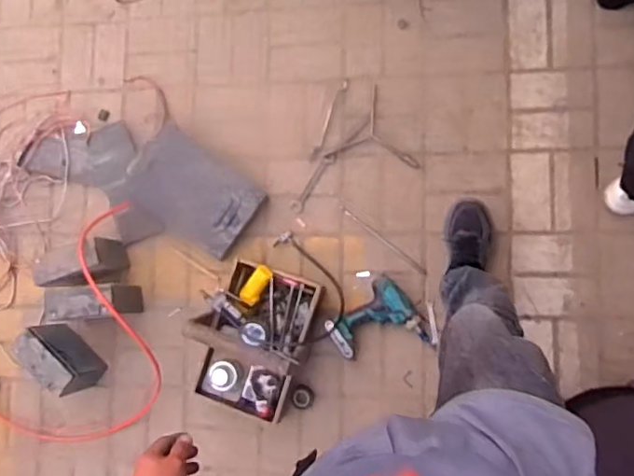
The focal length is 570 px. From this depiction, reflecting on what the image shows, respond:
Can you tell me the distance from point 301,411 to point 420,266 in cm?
45.6

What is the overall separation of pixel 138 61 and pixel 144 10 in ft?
0.46

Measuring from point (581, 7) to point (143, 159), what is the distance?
1.14m

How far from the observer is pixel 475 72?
1.41m

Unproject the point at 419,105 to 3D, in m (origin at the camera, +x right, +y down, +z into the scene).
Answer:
(0.253, -0.331, 1.429)

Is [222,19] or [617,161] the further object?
[222,19]

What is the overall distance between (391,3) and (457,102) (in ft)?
1.00

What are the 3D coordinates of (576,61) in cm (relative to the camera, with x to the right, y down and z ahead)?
(62.1, -42.3, 139.5)

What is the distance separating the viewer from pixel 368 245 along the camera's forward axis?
55.62 inches

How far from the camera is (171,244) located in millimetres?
1447

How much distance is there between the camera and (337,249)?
4.666 ft

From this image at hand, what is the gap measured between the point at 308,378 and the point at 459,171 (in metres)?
0.62

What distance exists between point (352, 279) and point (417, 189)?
27.2cm

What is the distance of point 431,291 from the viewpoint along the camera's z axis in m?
1.36

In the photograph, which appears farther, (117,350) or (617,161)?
(117,350)

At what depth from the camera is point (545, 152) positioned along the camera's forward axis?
1.37 m

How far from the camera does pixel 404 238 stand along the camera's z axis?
1.40 metres

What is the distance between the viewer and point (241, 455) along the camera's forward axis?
1408mm

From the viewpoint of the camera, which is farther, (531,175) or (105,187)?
(105,187)

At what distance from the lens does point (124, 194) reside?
150.9 centimetres

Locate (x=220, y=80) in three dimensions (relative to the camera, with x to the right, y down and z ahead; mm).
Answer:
(-257, -418, 1501)
